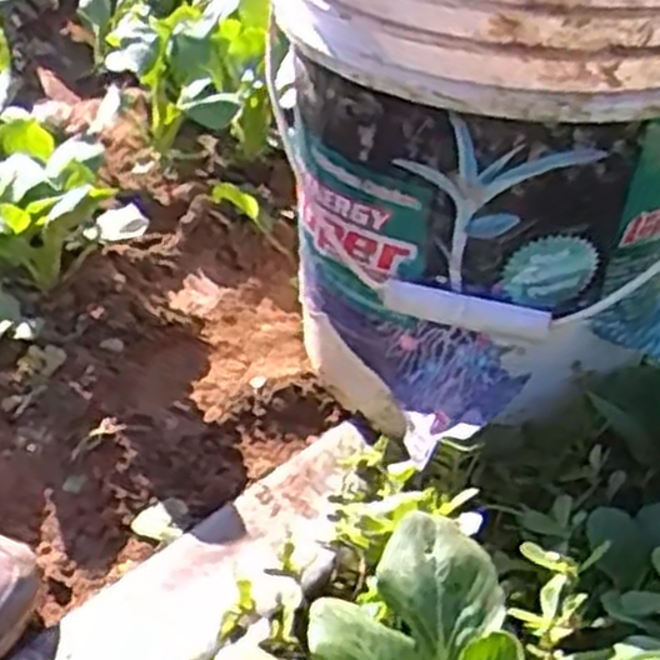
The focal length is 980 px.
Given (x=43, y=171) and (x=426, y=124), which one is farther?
(x=43, y=171)

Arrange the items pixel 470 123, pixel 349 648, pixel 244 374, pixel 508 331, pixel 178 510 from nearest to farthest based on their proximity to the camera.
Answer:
1. pixel 349 648
2. pixel 470 123
3. pixel 508 331
4. pixel 178 510
5. pixel 244 374

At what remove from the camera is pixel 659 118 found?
21.17 inches

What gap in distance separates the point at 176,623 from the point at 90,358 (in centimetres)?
24.3

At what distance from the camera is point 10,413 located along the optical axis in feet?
2.35

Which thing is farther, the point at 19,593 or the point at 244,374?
the point at 244,374

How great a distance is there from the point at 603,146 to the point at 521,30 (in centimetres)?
8.3

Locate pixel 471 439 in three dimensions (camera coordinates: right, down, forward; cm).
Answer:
(8.3, 6.5, 58.8)

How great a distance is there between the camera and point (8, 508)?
683mm

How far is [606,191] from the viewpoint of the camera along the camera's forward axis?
57.5cm

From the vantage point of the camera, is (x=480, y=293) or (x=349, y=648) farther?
(x=480, y=293)

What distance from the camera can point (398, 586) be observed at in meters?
0.53

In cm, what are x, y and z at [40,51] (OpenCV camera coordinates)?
(-38.1, -36.6, 127.7)

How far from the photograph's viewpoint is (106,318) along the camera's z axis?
0.79 metres

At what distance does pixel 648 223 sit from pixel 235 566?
0.34m

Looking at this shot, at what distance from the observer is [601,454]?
1.988 ft

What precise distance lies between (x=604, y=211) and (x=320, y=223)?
187 mm

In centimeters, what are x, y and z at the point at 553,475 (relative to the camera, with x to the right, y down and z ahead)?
(13.7, 9.0, 61.7)

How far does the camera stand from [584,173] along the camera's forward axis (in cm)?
56.4

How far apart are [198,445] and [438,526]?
0.794 feet

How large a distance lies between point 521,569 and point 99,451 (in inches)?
12.24

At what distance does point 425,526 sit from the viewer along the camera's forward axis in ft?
1.79

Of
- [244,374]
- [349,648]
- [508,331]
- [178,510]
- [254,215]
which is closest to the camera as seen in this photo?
[349,648]
